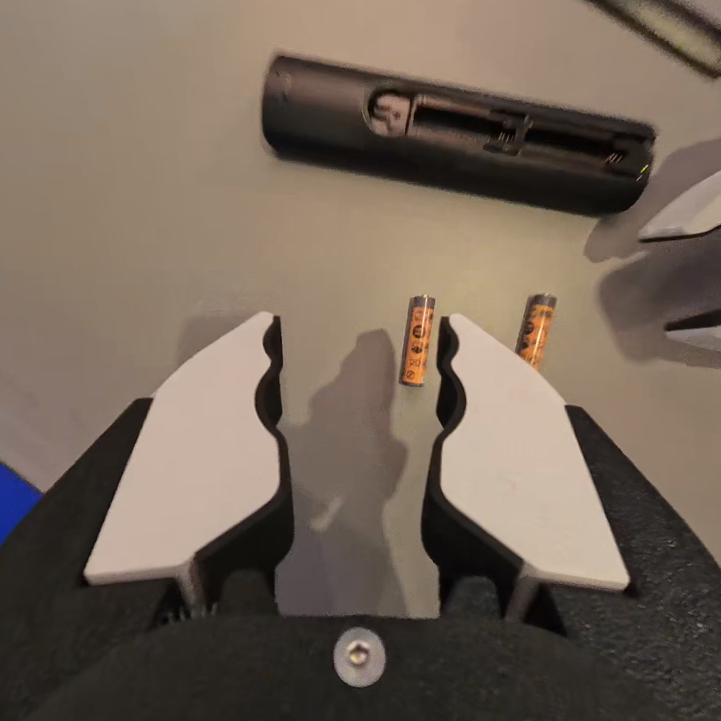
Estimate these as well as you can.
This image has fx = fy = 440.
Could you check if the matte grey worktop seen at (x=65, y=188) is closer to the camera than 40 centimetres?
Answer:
yes
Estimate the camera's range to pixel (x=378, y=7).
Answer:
I'd estimate 20.8 centimetres.
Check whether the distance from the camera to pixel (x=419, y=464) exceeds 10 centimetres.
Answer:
yes
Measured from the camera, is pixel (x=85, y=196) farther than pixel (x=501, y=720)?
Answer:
yes
